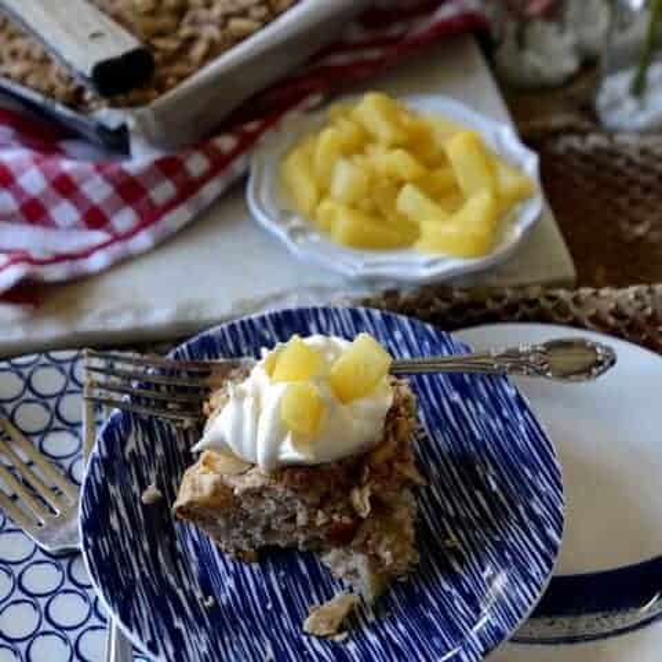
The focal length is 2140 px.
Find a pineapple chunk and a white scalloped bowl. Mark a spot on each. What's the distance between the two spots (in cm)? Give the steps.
Pineapple chunk: at (464, 229), depth ≈ 80.2 cm
White scalloped bowl: at (385, 261), depth ≈ 80.4 cm
Gap across the image ≈ 3.2 cm
Depth gap = 80.4 − 80.2 = 0.2 cm
Straight-line distance = √(gap across the image² + depth gap²) = √(3.2² + 0.2²) = 3.2 cm
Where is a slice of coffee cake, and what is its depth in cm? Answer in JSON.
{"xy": [315, 494], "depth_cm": 68.4}
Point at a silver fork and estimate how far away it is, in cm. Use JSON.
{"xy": [200, 379], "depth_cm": 73.8}
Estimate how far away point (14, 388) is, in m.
0.778
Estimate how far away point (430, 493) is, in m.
0.717
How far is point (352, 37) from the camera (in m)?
0.919
